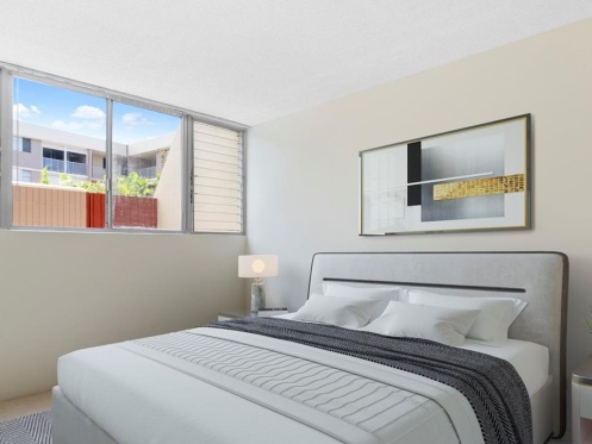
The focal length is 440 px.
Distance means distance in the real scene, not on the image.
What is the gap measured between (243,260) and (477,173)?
227 centimetres

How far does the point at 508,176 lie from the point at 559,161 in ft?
1.04

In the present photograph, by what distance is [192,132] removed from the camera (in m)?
4.81

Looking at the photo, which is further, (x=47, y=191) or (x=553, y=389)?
(x=47, y=191)

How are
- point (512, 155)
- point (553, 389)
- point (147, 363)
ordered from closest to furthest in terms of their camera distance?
1. point (147, 363)
2. point (553, 389)
3. point (512, 155)

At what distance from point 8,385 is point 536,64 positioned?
4.58 meters

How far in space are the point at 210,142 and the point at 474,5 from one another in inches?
121

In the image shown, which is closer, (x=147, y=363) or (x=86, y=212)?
(x=147, y=363)

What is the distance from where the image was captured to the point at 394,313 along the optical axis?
111 inches

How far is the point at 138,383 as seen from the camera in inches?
70.9

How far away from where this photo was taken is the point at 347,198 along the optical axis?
4.17 meters

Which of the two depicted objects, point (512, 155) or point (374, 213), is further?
point (374, 213)

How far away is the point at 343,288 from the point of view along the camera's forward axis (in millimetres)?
3576

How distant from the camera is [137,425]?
64.1 inches

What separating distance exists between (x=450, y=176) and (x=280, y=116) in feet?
7.00

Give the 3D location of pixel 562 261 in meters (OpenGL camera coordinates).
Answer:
(1.67, -0.26, -2.75)

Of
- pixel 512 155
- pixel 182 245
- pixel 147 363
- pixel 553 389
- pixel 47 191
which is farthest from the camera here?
pixel 182 245

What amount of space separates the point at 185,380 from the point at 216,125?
3.71 meters

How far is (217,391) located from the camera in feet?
5.56

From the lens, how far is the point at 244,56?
11.2ft

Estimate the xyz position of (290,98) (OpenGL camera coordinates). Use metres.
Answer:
(-0.06, 1.17, -4.31)

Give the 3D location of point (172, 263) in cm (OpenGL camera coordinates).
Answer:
(-128, -44, -445)

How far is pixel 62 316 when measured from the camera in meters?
3.65
